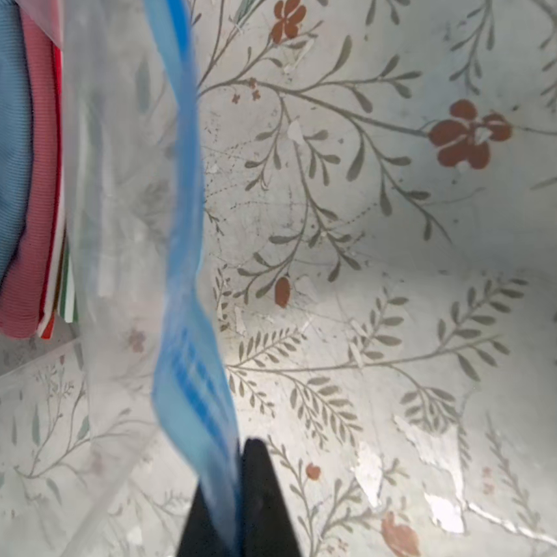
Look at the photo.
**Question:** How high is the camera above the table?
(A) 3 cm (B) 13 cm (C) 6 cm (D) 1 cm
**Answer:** (B) 13 cm

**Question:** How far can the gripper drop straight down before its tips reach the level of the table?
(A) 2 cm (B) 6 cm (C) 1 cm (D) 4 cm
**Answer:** (B) 6 cm

